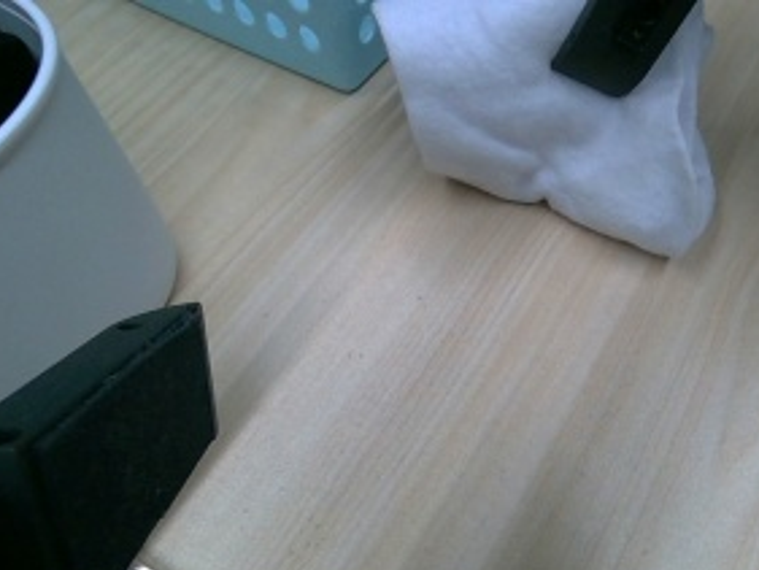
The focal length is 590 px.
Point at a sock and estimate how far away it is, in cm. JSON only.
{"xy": [560, 139], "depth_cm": 17.4}
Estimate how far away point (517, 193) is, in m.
0.194
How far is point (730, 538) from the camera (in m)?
0.149
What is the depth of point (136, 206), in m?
0.155
